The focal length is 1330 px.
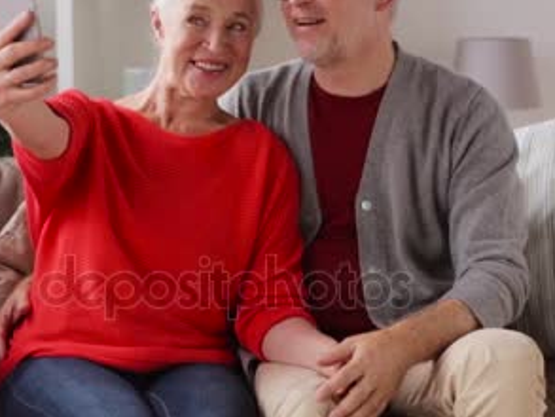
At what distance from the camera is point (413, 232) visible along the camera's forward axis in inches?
84.5

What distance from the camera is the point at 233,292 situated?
80.5 inches

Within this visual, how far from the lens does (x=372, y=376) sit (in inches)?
72.8

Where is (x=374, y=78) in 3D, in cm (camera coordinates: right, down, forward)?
(16, -22, 221)

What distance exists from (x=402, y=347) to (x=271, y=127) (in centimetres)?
50

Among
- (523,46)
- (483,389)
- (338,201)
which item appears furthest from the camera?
(523,46)

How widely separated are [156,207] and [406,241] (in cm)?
41

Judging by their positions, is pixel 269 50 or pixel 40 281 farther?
pixel 269 50

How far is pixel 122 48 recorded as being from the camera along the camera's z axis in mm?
3930

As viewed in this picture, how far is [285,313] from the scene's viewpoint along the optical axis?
6.59ft

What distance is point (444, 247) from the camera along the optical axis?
7.13ft

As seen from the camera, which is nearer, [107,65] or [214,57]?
[214,57]

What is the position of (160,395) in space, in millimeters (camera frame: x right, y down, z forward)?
(-165, 262, 1876)

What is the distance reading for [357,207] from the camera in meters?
2.13

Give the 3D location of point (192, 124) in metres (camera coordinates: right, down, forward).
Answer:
(-0.13, -0.13, 2.09)

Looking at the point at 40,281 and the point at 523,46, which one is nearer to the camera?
the point at 40,281

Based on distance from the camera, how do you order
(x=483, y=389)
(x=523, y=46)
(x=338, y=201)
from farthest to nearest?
(x=523, y=46), (x=338, y=201), (x=483, y=389)

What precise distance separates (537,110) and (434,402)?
2146mm

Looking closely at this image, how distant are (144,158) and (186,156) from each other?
0.21 feet

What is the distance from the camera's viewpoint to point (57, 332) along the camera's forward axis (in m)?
1.96

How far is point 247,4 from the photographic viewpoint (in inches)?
82.1

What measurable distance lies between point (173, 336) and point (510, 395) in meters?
0.50

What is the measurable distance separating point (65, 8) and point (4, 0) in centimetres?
192
